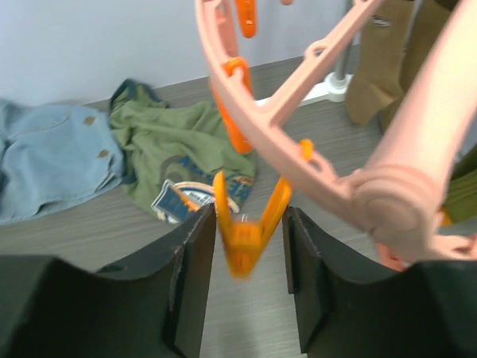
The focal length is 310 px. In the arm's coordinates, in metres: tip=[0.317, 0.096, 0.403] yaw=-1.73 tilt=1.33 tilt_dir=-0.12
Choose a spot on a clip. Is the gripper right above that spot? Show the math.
Clip: pixel (241, 246)
Going straight down, the gripper lands at: (289, 295)
Gap right in the picture ≈ -0.004 m
Gap up in the picture ≈ -0.015 m (measured parallel to the ground, though from here the point appears above the landing spot)
Picture right, in the arm's axes = (cos(yaw), sin(yaw)) = (cos(-1.73), sin(-1.73)) = (-0.159, -0.987)
Picture up, in the arm's axes = (-sin(yaw), cos(yaw)) = (0.987, -0.159)
Move = gap right * picture right + gap up * picture up = -0.004 * (-0.159, -0.987) + (-0.015) * (0.987, -0.159) = (-0.014, 0.006) m
Target = tip + move = (0.317, 0.096) + (-0.014, 0.006) = (0.303, 0.102) m
Length of the move = sqrt((-0.014)^2 + 0.006^2) = 0.015 m
Lined up (within 0.02 m)? 0.015 < 0.02, so yes
